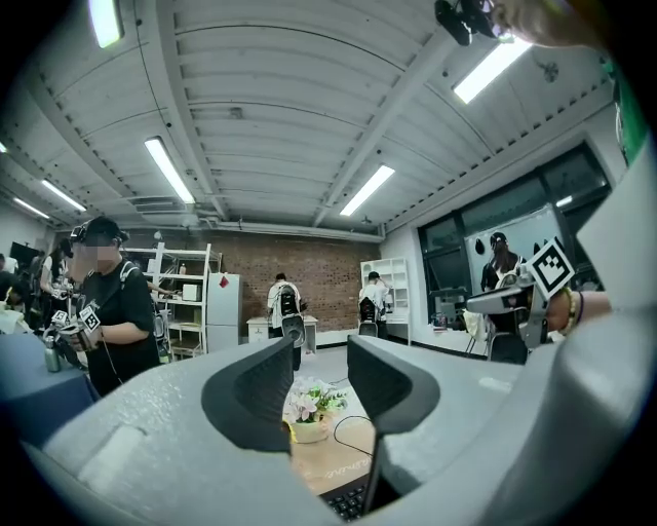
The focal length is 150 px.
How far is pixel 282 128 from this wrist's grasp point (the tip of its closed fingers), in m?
1.987

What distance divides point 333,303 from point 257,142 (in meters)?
3.247

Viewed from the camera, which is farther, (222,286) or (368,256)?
(368,256)

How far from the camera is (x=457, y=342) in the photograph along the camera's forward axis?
200.0 cm

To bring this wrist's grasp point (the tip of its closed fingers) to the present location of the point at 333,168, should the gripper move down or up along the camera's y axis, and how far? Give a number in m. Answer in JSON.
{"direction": "up", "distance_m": 1.345}

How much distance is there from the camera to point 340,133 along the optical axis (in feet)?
4.757

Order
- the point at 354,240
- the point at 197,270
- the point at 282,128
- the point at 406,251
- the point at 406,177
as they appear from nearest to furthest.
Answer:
the point at 282,128
the point at 406,177
the point at 197,270
the point at 406,251
the point at 354,240

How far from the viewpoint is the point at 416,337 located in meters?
2.797

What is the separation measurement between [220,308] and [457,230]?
4.395m

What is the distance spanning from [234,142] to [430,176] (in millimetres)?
2833

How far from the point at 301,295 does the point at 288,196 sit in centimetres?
200.3

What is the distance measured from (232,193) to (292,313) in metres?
2.238

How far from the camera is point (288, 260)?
3.321m

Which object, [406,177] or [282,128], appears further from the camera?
[406,177]

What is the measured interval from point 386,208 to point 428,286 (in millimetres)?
1898

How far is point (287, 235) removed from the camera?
11.252ft

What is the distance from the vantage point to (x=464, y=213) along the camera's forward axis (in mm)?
2330

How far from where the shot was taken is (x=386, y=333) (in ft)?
7.766

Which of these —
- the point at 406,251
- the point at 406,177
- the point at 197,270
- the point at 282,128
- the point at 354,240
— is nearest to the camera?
the point at 282,128

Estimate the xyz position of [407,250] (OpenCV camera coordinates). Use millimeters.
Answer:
(1863, -215, 3272)

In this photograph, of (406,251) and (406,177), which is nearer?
(406,177)

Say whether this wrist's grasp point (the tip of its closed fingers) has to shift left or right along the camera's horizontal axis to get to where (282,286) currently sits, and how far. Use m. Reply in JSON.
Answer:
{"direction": "left", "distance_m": 0.646}

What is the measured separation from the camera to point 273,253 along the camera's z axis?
3.239m

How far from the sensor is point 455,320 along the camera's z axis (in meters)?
2.319

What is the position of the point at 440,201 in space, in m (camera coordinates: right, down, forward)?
(2.121, -1.059, 2.351)

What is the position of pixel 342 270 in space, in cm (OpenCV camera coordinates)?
(41.7, 26.7, 369.4)

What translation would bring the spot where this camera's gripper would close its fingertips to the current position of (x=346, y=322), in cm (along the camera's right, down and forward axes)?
(49.5, 141.4, 335.1)
